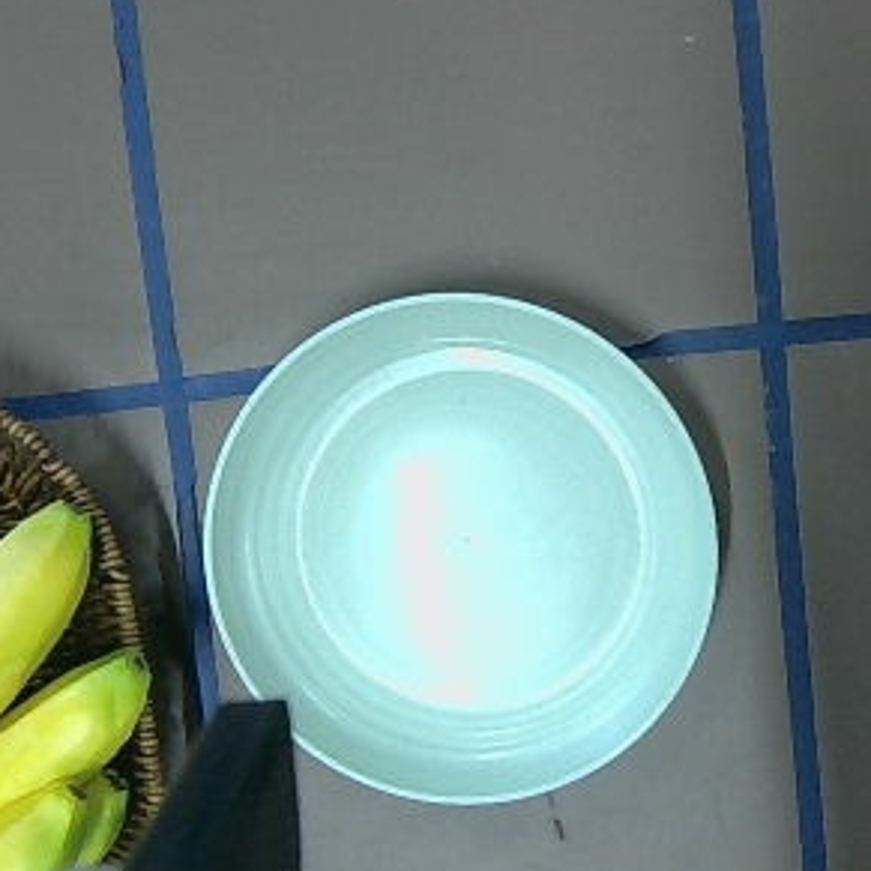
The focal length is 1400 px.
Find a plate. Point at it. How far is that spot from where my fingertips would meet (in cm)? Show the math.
Where the fingertips would meet: pixel (714, 723), depth: about 15.9 cm
Plate: pixel (459, 510), depth: about 55.0 cm
Forward = object depth - fingertip depth = 55.0 - 15.9 = 39.1 cm
Right of the fingertips: about -7.2 cm
Down from the fingertips: about 1.1 cm
Distance = sqrt(forward^2 + right^2 + down^2) = sqrt(39.1^2 + (-7.2)^2 + 1.1^2) = 39.8 cm
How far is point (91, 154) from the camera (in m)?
0.545
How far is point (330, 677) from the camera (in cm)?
55.1
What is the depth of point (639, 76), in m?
0.537
